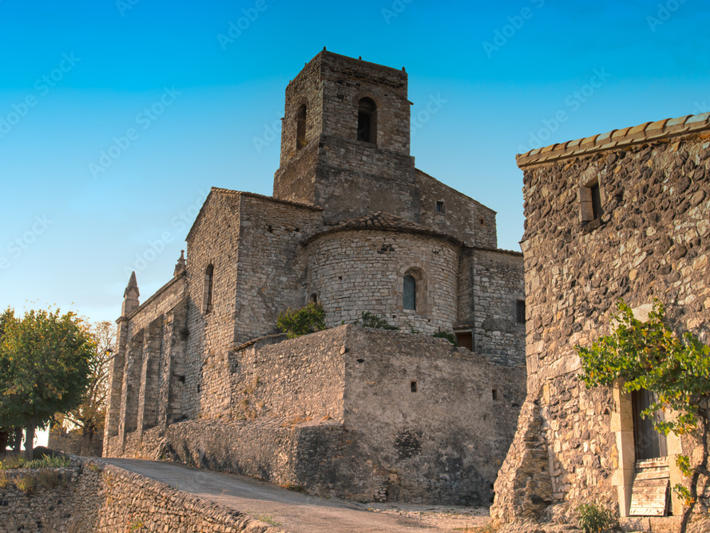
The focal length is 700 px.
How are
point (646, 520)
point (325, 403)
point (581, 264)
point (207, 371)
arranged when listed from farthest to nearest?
point (207, 371) → point (325, 403) → point (581, 264) → point (646, 520)

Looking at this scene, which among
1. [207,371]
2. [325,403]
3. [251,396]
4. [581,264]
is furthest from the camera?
[207,371]

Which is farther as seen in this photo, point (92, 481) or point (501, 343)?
point (501, 343)

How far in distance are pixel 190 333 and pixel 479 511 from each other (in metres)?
14.6

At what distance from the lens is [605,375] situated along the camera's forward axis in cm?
898

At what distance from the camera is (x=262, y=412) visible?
1925 centimetres

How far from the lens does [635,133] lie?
9272mm

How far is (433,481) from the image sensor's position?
15793 millimetres

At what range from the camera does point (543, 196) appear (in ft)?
36.5

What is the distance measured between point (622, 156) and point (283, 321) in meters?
14.1

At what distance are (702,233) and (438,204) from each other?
64.6 feet

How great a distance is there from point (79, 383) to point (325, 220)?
10.3m

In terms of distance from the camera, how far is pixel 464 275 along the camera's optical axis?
76.6ft

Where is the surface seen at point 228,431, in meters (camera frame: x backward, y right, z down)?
(-18.67, -3.37, 4.39)

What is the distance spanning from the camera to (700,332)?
809cm

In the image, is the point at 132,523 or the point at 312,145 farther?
the point at 312,145

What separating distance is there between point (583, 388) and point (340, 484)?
273 inches

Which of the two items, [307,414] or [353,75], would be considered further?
[353,75]

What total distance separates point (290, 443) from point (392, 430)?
91.6 inches

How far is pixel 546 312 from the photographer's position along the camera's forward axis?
10.7 m

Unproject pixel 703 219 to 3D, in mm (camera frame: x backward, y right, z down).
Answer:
(-8294, 4084, -553)

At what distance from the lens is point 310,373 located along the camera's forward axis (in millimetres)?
17470

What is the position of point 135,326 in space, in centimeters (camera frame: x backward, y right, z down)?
(-3444, -1083, 295)
